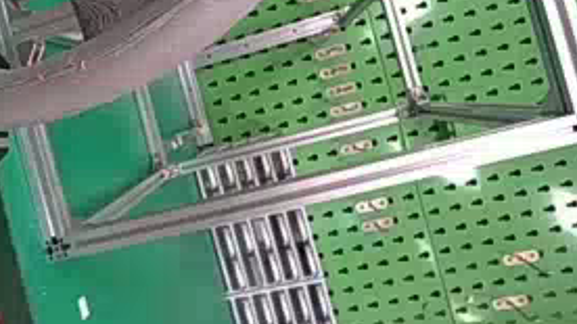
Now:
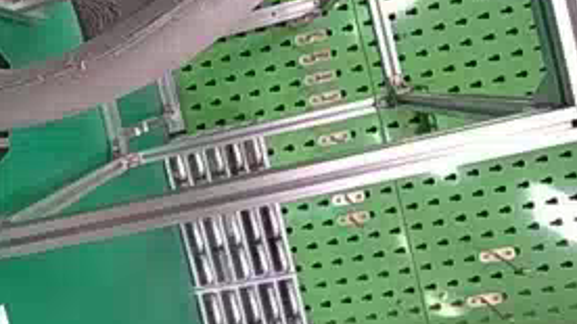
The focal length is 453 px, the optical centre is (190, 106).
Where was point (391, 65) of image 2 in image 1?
[411, 76]
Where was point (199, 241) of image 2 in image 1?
[231, 247]
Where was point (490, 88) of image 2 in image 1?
[505, 97]
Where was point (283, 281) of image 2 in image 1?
[312, 285]
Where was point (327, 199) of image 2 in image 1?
[351, 206]
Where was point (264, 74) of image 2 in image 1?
[287, 88]
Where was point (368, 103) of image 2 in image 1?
[390, 113]
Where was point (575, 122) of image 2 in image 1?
[576, 127]
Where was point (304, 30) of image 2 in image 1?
[324, 45]
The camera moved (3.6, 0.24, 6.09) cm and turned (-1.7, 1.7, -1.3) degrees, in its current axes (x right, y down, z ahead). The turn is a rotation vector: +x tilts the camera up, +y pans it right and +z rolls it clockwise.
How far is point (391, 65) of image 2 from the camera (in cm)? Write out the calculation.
In image 1: (411, 76)
Lens distortion: small
With the camera's turn undone = (411, 76) rotated by (1.7, -1.7, 1.3) degrees = (396, 68)
Disparity in x = 396 − 391 = 5 px, too small to triangulate
Estimated depth ≈ 62.9 cm
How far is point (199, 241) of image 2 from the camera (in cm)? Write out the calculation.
In image 1: (231, 247)
Lens distortion: small
With the camera's turn undone = (231, 247) rotated by (1.7, -1.7, 1.3) degrees = (214, 233)
Disparity in x = 214 − 199 = 15 px
Pixels from centre = 214 − 190 = 24 px
Depth = (focal length × move right − pixels from centre × move ahead) ÷ disparity = (453 × 3.6 − 24 × 6.09) ÷ 15 = (1630.8 − 146.16) ÷ 15 = 1484.64 ÷ 15 = 99.0 cm
